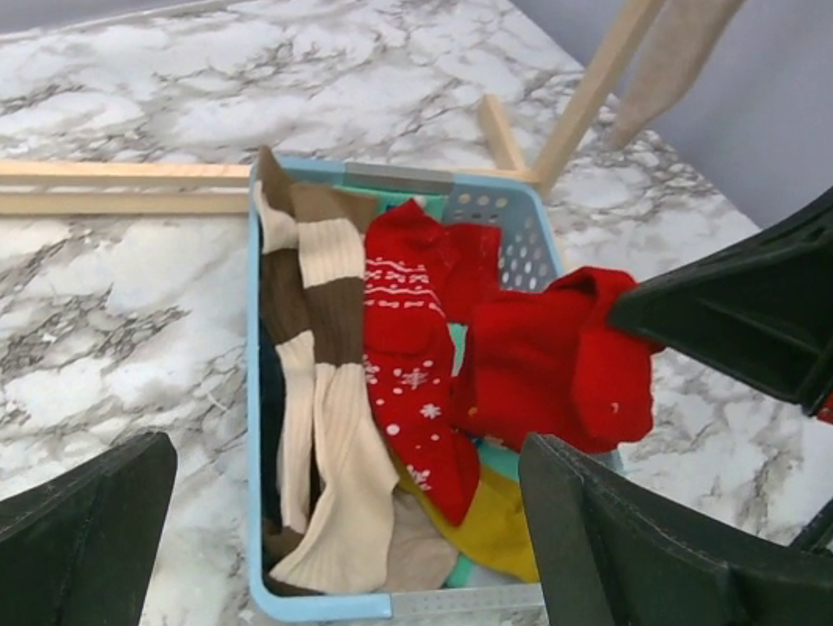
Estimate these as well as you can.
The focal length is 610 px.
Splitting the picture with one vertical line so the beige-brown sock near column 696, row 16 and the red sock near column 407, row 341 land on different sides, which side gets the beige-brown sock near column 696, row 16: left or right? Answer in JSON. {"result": "right"}
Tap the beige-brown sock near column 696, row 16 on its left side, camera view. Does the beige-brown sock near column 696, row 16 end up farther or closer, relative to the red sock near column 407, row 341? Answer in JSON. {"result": "farther"}
